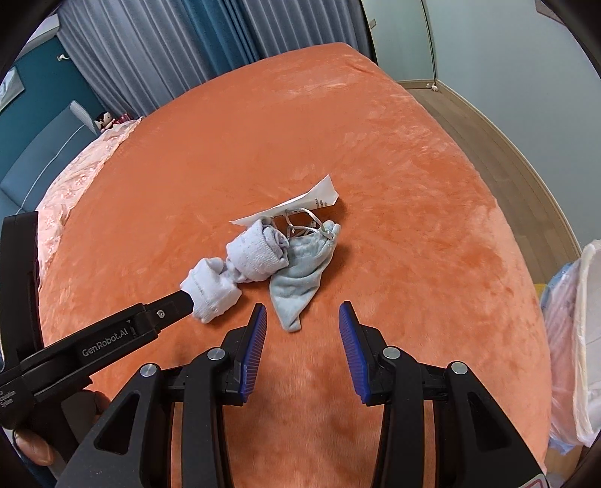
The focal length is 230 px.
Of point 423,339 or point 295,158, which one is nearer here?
point 423,339

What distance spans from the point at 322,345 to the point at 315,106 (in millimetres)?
434

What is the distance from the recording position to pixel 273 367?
0.600 feet

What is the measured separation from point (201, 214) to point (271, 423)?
286 millimetres

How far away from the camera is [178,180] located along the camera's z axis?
1.333 ft

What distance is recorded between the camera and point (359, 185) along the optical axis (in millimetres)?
261

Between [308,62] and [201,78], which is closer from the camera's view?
[308,62]

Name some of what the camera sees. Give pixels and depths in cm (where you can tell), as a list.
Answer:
- white paper slip [308,201]: 21.2 cm
- flat grey-blue sock [301,280]: 20.0 cm
- orange bed [413,158]: 26.2 cm
- plastic-lined bin [571,338]
- wire ring [304,222]

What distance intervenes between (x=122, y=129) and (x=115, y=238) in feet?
4.517

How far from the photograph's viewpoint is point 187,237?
11.97 inches

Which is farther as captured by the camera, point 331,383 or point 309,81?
point 309,81

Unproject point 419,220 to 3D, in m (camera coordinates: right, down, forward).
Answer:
(0.119, -0.032, 0.216)

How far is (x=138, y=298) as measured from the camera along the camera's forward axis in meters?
0.273

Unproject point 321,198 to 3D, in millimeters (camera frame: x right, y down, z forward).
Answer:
(19, -51, 219)

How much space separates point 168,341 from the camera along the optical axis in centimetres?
22.3

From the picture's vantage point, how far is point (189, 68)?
1.223m

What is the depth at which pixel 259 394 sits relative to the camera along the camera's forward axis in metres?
0.172

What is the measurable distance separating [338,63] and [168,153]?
0.599 metres
